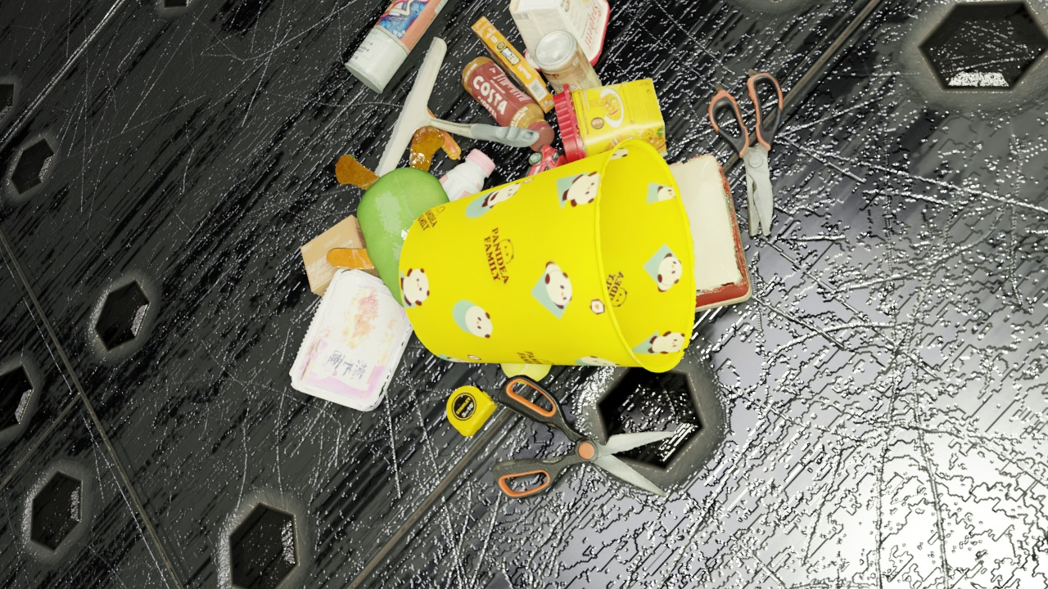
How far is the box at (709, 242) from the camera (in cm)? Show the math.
Edges: (696, 156), (726, 305)
Actual size ≈ 17.6 cm
Size in the image = sqrt((726 - 696)^2 + (305 - 156)^2) = 152 px
Focal length ≈ 750 px
Distance from the camera = focal length * actual size / size in the image = 750 * 17.6 / 152 = 86.8 cm
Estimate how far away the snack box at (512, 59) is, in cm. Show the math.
Edges: (476, 22), (553, 107)
Actual size ≈ 16.3 cm
Size in the image = sqrt((553 - 476)^2 + (107 - 22)^2) = 115 px
Distance from the camera = focal length * actual size / size in the image = 750 * 16.3 / 115 = 106.3 cm
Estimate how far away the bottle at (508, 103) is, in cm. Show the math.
Edges: (466, 64), (549, 145)
Actual size ≈ 16.3 cm
Size in the image = sqrt((549 - 466)^2 + (145 - 64)^2) = 116 px
Distance from the camera = focal length * actual size / size in the image = 750 * 16.3 / 116 = 105.4 cm
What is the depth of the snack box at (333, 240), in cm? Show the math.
Edges: (306, 275), (363, 238)
Actual size ≈ 9.6 cm
Size in the image = sqrt((363 - 306)^2 + (275 - 238)^2) = 68 px
Distance from the camera = focal length * actual size / size in the image = 750 * 9.6 / 68 = 105.9 cm
